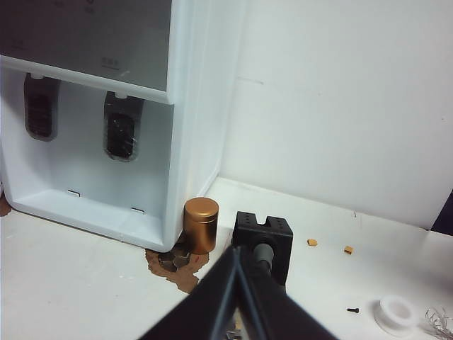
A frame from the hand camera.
Find the depth of the copper cylinder. Give it in m. 0.425 m
Is the copper cylinder's width under 0.07 m? yes
I'm curious how long the copper cylinder is. Give it in m. 0.076 m
